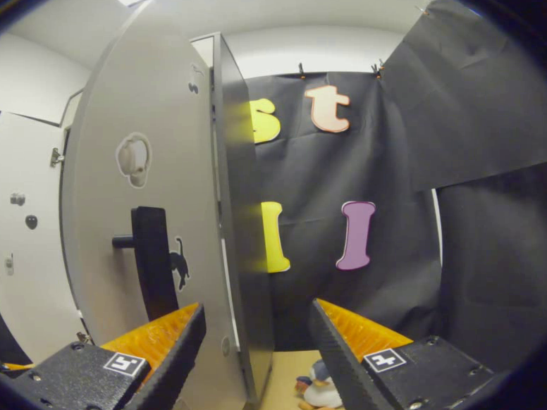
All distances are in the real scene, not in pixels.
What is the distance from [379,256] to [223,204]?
77.4cm

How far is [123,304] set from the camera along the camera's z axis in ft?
0.386

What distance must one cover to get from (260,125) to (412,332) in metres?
1.283

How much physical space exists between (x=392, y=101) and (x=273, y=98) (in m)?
0.587

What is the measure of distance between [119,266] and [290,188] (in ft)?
2.624

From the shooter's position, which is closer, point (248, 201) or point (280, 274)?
point (248, 201)

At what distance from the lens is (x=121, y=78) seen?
13.6 centimetres

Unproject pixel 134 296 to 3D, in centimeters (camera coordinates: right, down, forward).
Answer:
(-10.2, 7.7, 13.2)

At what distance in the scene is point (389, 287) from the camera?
826 mm

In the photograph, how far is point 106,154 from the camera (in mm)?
127

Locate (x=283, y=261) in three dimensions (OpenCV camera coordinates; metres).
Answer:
(0.043, 0.254, 0.869)

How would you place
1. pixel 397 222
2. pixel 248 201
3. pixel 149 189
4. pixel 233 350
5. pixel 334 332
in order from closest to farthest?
pixel 334 332, pixel 149 189, pixel 233 350, pixel 248 201, pixel 397 222

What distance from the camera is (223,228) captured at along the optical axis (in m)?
0.335

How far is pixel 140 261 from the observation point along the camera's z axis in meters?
0.123

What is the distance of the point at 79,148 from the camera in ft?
0.327

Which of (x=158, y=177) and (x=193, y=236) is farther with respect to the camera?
(x=193, y=236)

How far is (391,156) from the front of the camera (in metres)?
0.892
